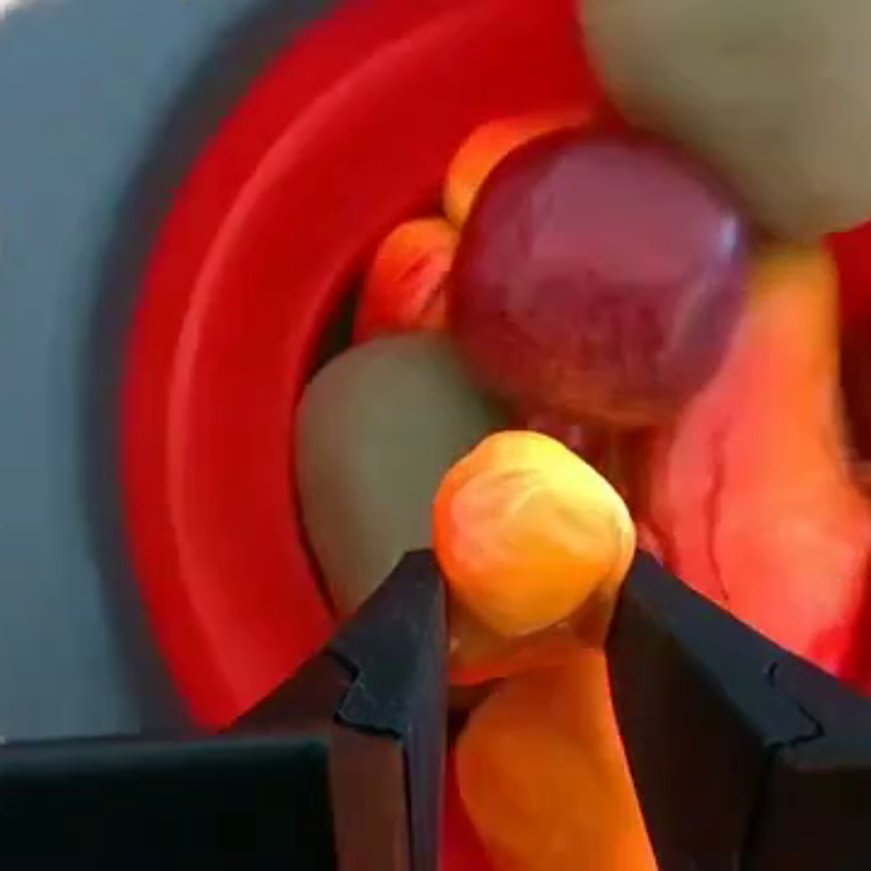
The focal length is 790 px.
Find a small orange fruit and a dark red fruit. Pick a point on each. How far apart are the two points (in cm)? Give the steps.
Small orange fruit: pixel (528, 531), depth ~ 9.8 cm
Dark red fruit: pixel (598, 274), depth ~ 10.5 cm
Gap across the image ~ 3.5 cm
Depth gap = 10.5 - 9.8 = 0.7 cm
Straight-line distance = sqrt(gap across the image**2 + depth gap**2) = sqrt(3.5**2 + 0.7**2) = 3.6 cm
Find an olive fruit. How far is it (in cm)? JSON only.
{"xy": [373, 446], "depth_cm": 13.5}
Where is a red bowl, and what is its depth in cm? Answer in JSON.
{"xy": [223, 388], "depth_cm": 13.3}
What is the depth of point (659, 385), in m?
0.113
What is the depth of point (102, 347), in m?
0.102
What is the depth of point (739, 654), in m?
0.074
